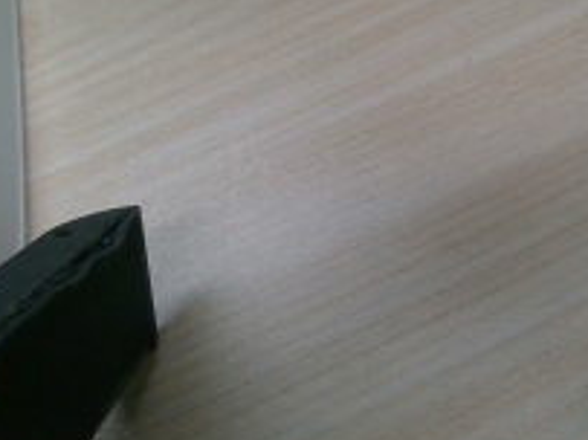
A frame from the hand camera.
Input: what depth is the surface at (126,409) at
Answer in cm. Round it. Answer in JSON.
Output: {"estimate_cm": 10}
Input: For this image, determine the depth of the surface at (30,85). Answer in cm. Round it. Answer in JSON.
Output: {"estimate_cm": 13}
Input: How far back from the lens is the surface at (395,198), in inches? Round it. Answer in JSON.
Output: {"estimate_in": 4}
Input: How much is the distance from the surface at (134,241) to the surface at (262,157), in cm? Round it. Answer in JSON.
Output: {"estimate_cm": 4}
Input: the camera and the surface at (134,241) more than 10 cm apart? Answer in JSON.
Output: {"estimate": false}
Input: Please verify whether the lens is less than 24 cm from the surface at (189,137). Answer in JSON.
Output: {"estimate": true}
